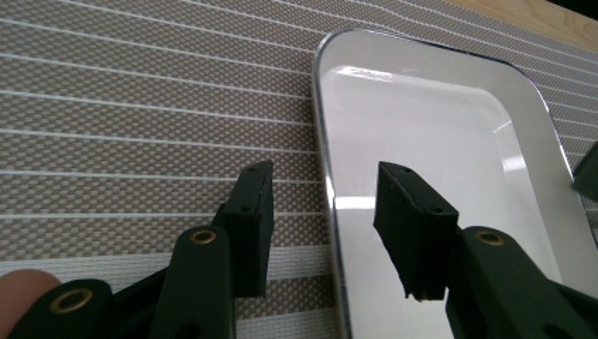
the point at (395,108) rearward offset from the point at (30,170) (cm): 7
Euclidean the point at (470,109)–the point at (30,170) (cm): 21
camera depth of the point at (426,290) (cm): 7
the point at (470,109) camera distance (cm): 18
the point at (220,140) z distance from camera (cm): 12
